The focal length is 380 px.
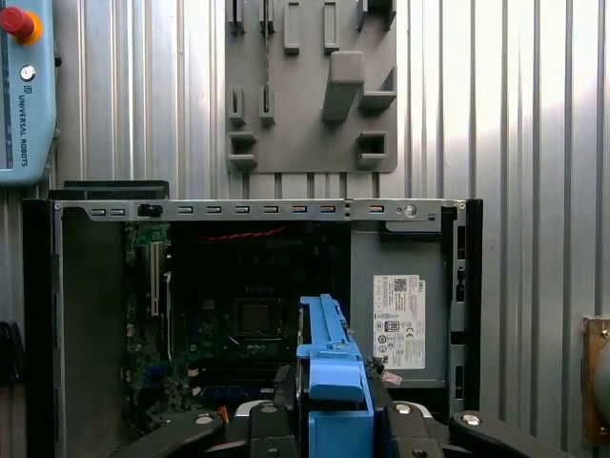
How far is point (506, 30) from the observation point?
17.84 inches

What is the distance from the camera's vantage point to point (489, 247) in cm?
45.9

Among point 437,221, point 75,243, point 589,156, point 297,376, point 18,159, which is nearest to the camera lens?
point 297,376

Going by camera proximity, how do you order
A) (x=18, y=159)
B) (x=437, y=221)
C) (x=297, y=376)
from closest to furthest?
(x=297, y=376) → (x=437, y=221) → (x=18, y=159)

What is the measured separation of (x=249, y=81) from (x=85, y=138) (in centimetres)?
21.4

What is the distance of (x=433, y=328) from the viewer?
0.31 m

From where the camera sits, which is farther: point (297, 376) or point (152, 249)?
point (152, 249)

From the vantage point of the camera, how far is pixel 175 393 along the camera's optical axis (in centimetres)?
45.0

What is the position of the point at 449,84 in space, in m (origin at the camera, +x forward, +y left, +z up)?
(0.455, -0.175, 0.181)

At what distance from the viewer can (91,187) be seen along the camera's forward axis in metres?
0.32

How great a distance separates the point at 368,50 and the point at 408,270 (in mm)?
285

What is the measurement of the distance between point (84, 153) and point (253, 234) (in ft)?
0.97

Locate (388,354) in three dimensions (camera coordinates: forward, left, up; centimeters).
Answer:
(30.8, -6.8, -9.9)

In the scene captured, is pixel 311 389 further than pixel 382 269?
No

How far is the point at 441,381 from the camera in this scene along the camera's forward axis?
308 millimetres

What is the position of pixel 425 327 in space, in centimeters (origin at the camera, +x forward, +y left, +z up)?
(30.7, -9.8, -7.7)

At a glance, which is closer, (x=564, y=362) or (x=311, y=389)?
(x=311, y=389)

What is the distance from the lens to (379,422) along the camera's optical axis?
0.12 metres

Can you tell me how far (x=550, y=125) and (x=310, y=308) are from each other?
0.41 metres

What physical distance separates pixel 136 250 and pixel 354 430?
0.39 meters

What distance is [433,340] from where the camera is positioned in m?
0.31

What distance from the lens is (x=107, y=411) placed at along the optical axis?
40.6cm

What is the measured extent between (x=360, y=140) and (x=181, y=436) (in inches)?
15.09
